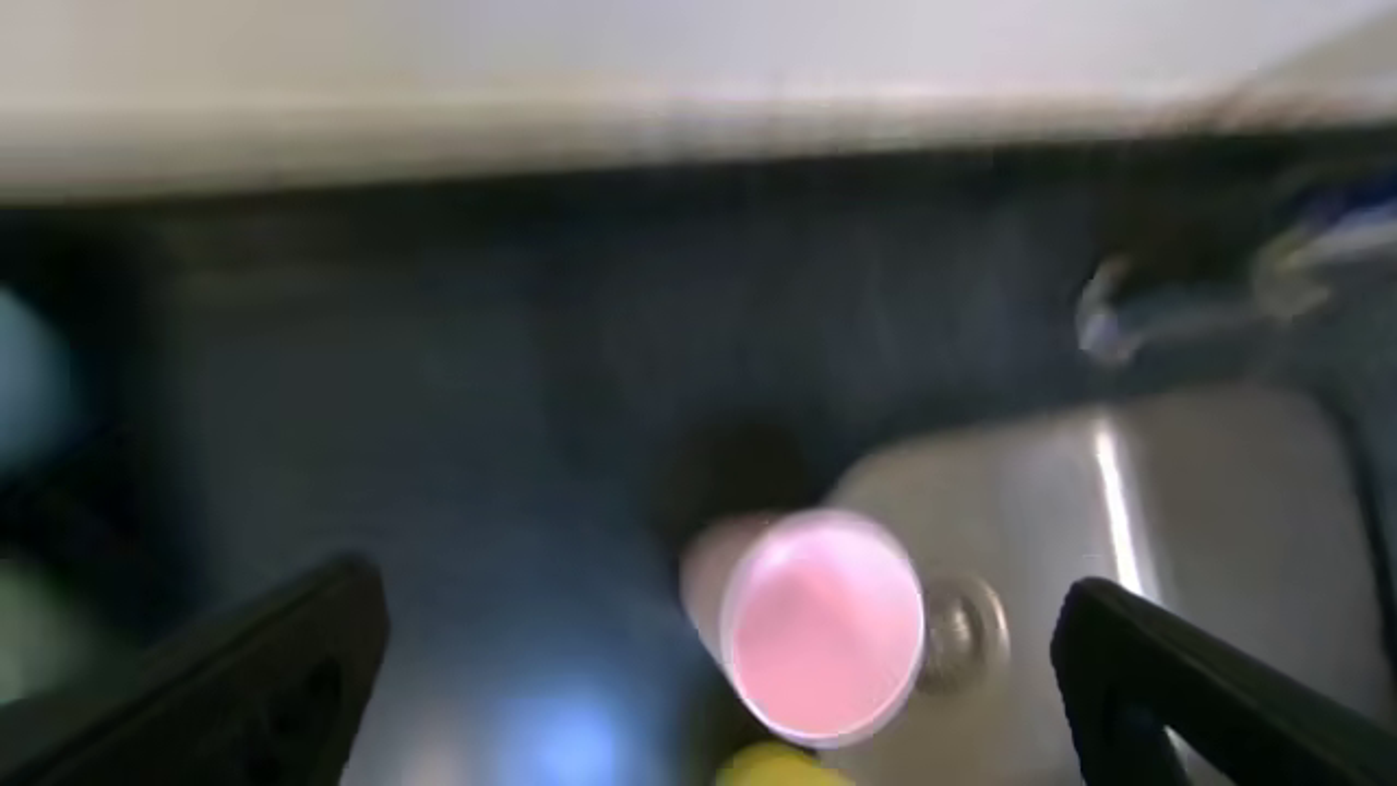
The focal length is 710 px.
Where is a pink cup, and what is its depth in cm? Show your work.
Pixel: (819, 623)
Edge pixels: (726, 667), (910, 562)
Size in the image = sqrt((910 - 726)^2 + (667 - 562)^2) = 212 px
Physical size ≈ 7.8 cm
Distance from the camera = focal length * physical size / size in the image = 710 * 7.8 / 212 = 26.1 cm
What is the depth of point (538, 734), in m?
0.281
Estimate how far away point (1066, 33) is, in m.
0.317
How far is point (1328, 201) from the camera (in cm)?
44.7
